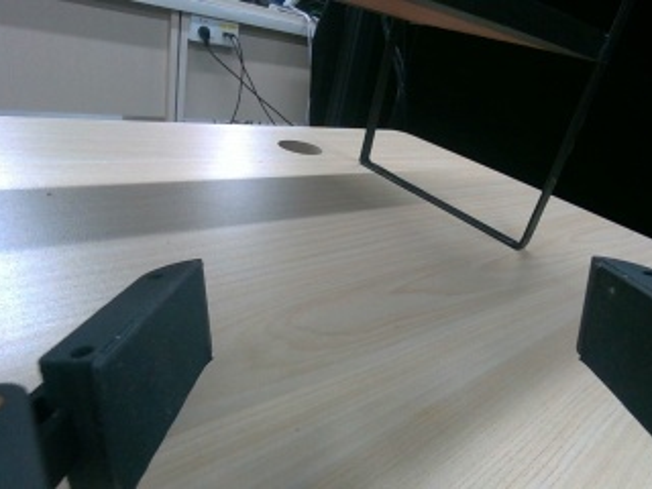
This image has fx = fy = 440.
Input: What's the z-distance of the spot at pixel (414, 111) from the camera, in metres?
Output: 1.266 metres.
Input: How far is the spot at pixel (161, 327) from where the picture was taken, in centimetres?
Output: That's 7.7 centimetres.
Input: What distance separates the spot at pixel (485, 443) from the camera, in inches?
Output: 7.2 inches or so.
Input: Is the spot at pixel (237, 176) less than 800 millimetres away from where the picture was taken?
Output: Yep.
